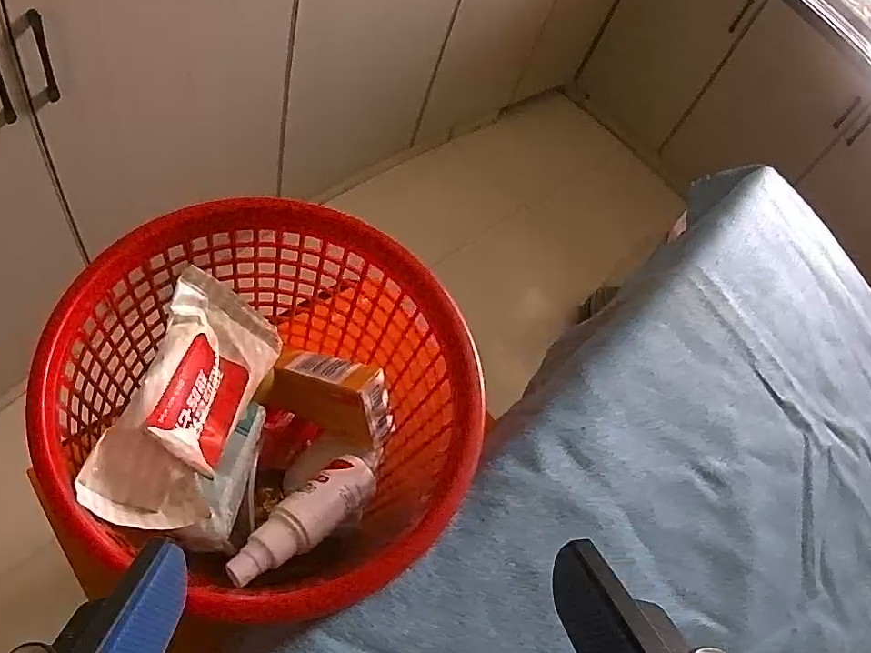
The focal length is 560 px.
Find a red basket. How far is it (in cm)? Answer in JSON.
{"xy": [255, 403], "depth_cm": 28.5}
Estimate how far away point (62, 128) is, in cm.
56.1
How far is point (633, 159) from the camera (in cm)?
150.0
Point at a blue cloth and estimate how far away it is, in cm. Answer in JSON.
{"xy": [698, 492], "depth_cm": 26.4}
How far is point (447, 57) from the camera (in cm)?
101.4
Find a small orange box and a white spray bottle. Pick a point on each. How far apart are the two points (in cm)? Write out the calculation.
Small orange box: at (334, 387), depth ~ 31.1 cm
White spray bottle: at (305, 507), depth ~ 28.5 cm
Difference across the image ~ 6.4 cm
Depth difference = 31.1 - 28.5 = 2.6 cm
Total distance = sqrt(difference across the image**2 + depth difference**2) = sqrt(6.4**2 + 2.6**2) = 6.9 cm
